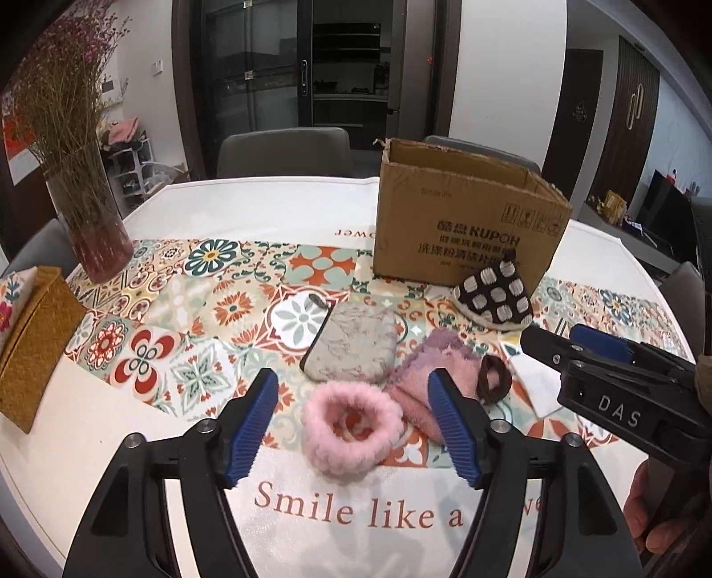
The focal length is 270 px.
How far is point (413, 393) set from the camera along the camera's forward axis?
0.716ft

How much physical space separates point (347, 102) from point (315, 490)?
341.4 cm

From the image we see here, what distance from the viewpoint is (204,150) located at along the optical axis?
1406 mm

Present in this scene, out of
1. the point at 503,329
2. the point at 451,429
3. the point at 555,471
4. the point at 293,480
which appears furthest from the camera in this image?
the point at 503,329

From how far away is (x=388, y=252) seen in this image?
0.32 meters

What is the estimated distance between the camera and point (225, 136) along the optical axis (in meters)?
1.35

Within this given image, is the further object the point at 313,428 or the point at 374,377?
the point at 374,377

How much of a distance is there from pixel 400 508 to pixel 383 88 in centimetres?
362.2

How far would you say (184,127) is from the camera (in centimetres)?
118.8

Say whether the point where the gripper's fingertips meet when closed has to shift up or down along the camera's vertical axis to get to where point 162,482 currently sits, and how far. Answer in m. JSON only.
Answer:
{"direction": "down", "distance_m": 0.025}

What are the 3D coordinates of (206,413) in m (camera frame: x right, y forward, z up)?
(-0.139, 0.218, -0.106)

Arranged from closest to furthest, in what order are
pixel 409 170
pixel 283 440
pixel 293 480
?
pixel 293 480 < pixel 283 440 < pixel 409 170

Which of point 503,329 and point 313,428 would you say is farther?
point 503,329

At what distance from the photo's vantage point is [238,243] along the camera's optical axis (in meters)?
0.41

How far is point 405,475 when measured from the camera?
19.0 centimetres

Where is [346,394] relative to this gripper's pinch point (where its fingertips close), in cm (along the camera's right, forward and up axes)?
(-0.4, 6.2, -3.2)

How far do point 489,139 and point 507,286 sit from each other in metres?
1.29

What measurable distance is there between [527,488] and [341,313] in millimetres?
268

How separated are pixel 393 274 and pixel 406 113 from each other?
1.41 m

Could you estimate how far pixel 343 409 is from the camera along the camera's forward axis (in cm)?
19.7

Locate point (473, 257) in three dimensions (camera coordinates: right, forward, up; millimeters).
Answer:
(143, 301, 53)

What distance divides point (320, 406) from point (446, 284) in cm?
23.3

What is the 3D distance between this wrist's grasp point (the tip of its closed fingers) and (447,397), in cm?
5.1

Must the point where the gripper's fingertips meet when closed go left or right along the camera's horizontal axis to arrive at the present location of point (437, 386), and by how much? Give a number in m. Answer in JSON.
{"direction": "right", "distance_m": 0.035}

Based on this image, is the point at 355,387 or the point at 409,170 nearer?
the point at 355,387

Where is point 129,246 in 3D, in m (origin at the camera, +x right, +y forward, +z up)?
(-0.424, 0.384, 0.106)

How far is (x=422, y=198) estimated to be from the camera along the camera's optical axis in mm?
263
